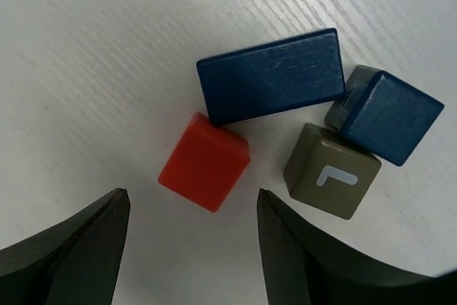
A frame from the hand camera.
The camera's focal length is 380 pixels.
Would moving the gripper to the right take it away from the blue brick located at (289, 74)?
A) Yes B) No
B)
With the blue brick located at (289, 74) as the fixed target, is the red-orange cube located at (209, 160) moved down or up in the image?
A) down B) up
B)
do the fingertips overshoot the red-orange cube located at (209, 160) when the gripper goes 3 cm forward?
A) No B) Yes
B)
Along the horizontal axis of the image, is the red-orange cube located at (209, 160) left or right of the blue brick located at (289, 74)?
A) left B) right
A)
